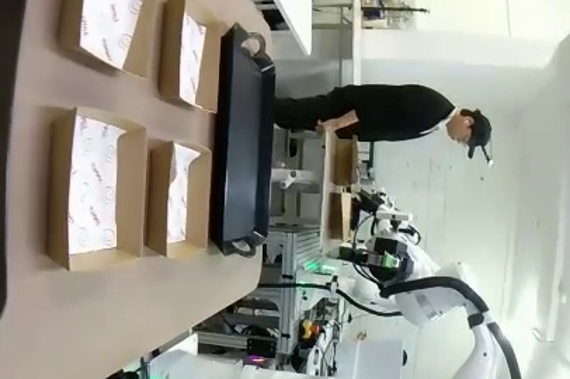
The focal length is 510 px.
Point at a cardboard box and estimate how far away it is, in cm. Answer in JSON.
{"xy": [164, 218], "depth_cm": 60.1}
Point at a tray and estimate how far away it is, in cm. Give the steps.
Pixel: (252, 125)
Opposite edges: (237, 252), (249, 34)
Apparent span = √((249 - 237)² + (252 - 34)²) = 218 px
Physical span ≈ 40.5 cm
Distance = focal length · physical span / apparent span = 510 · 40.5 / 218 = 94.7 cm
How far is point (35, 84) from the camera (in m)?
0.399
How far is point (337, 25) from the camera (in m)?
3.929
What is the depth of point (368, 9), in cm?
407.2
